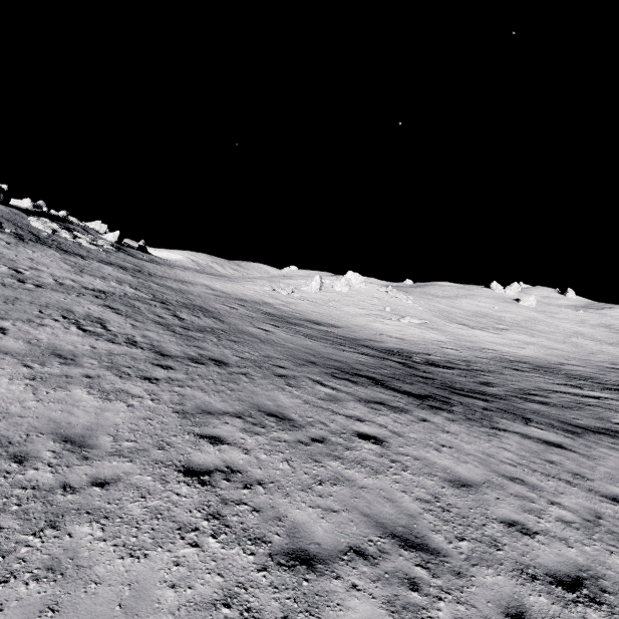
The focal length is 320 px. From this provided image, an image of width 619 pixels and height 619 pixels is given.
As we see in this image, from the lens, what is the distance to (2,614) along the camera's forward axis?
294 centimetres

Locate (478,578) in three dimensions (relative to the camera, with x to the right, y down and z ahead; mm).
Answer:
(2338, 3737, 4407)

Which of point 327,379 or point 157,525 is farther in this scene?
point 327,379

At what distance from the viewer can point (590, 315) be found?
6865 cm

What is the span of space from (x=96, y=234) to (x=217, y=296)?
31749 millimetres

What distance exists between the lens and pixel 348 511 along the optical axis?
17.0 feet

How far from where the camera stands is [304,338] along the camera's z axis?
64.9 ft

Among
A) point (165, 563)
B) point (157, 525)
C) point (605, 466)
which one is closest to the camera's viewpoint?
point (165, 563)

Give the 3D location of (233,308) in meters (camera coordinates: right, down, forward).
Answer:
(-6.08, -0.04, 25.62)

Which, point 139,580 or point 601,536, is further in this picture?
point 601,536

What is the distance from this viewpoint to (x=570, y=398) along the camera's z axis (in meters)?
17.1

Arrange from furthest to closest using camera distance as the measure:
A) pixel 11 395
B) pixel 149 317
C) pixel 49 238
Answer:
pixel 49 238, pixel 149 317, pixel 11 395

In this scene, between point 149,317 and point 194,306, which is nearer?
point 149,317

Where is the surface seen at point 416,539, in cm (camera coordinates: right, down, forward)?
(165, 354, 489)

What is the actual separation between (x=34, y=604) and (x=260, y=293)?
3609 cm

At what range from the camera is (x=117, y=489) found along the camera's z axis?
4664mm

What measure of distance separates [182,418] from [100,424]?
4.85 feet

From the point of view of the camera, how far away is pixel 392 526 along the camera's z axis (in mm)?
5059

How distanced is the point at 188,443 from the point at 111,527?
2065 millimetres

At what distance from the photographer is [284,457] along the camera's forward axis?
20.6 feet

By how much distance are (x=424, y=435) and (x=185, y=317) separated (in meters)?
13.1

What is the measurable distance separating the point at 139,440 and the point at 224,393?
9.54ft

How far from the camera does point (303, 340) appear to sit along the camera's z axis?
18985 mm
